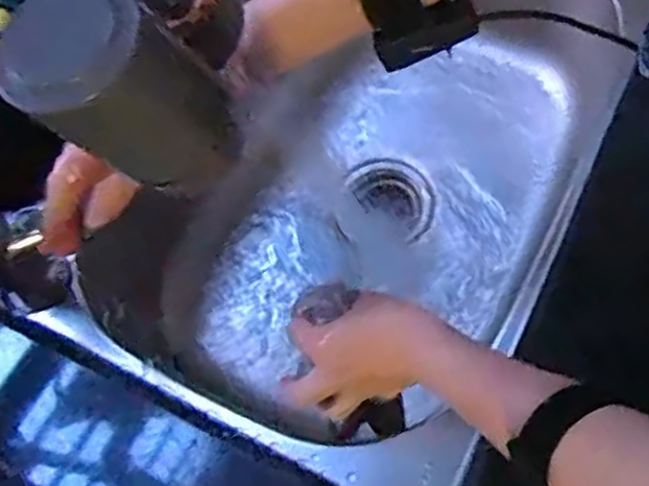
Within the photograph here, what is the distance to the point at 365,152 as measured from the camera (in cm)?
83.3

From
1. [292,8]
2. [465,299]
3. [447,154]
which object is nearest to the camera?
[292,8]

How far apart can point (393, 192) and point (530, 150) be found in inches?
6.24

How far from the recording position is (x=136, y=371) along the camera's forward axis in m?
0.586

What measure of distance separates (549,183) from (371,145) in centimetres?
20.6

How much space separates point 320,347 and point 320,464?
3.76 inches

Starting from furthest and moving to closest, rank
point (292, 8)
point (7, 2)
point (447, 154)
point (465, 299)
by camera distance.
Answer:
point (447, 154) > point (465, 299) > point (7, 2) > point (292, 8)

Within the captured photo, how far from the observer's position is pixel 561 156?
0.764 meters

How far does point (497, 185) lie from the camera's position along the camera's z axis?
78.2cm

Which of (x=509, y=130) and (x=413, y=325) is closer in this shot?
(x=413, y=325)

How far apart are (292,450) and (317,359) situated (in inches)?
3.21

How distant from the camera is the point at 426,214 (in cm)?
79.6

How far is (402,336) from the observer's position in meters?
0.439

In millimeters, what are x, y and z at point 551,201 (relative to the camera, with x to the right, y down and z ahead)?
(240, -42, 753)

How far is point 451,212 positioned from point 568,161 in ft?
0.452

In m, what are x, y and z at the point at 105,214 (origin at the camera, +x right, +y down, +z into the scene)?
(-0.132, -0.019, 0.473)

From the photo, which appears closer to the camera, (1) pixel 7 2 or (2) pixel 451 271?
(1) pixel 7 2

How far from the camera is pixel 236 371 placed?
75.5 centimetres

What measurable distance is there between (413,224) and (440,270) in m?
0.063

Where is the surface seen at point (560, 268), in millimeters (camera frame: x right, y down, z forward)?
(183, 21, 556)

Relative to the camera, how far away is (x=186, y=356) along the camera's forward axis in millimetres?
775

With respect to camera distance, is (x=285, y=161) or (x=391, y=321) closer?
(x=391, y=321)

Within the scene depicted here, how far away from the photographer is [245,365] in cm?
75.6
